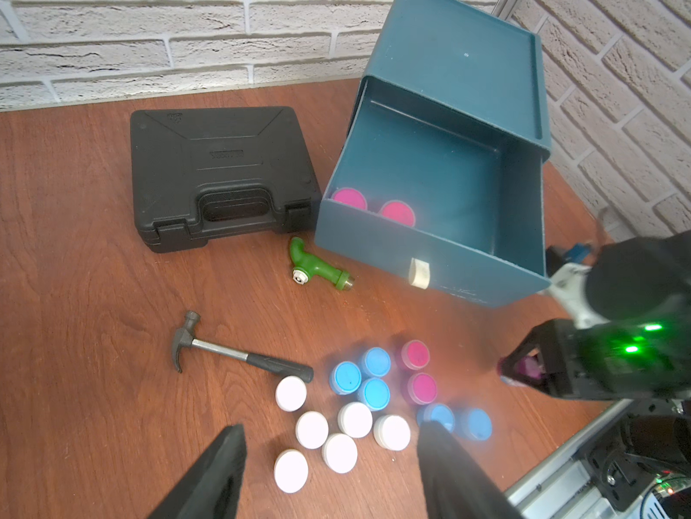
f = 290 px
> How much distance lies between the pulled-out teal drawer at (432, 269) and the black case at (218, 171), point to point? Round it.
The estimated distance from the black case at (218, 171) to the pulled-out teal drawer at (432, 269) is 30 centimeters.
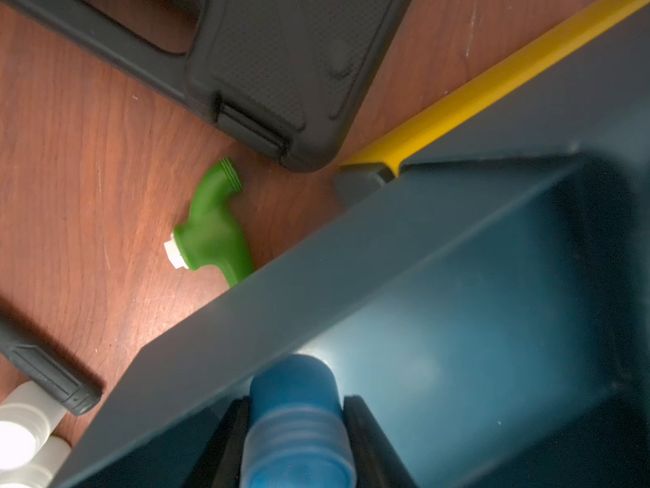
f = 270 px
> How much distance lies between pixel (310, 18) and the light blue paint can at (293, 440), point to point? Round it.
The estimated distance from the light blue paint can at (293, 440) to pixel (310, 18) is 13 centimeters.
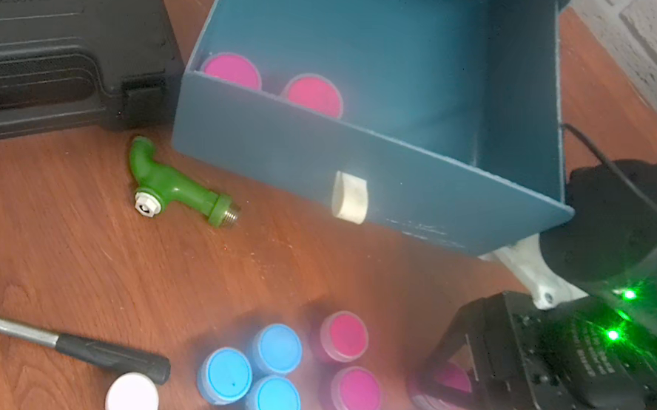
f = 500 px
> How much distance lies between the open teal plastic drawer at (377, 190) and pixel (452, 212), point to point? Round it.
The estimated distance from pixel (452, 212) to the open teal plastic drawer at (377, 190) is 4 centimeters.
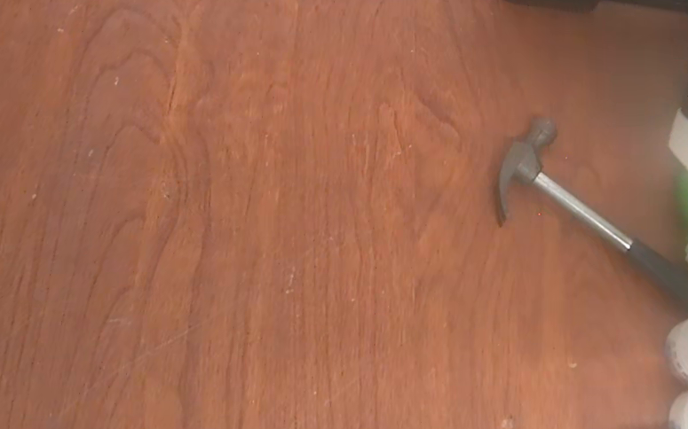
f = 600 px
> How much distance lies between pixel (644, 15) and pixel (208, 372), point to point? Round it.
The estimated distance from pixel (208, 372) to pixel (644, 15) is 33 centimeters.
